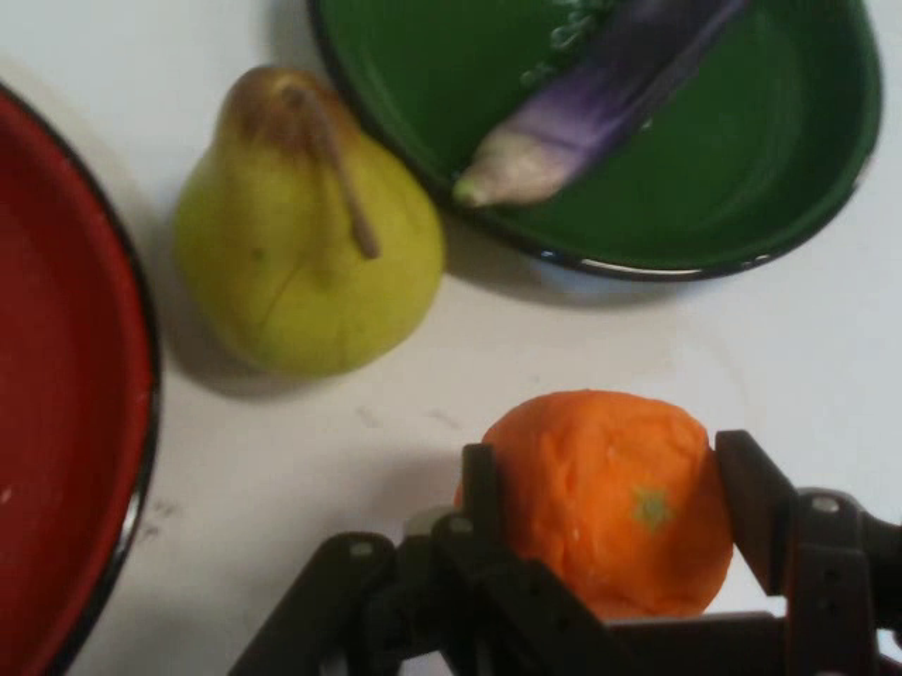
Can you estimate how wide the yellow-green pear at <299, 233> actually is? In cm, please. 7.0 cm.
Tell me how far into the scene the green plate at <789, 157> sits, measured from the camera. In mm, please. 330 mm.
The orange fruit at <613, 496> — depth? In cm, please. 16.0 cm.
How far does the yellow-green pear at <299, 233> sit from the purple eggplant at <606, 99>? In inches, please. 5.1 in.
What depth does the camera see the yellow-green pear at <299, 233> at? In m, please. 0.204 m.
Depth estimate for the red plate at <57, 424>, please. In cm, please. 23.8 cm.
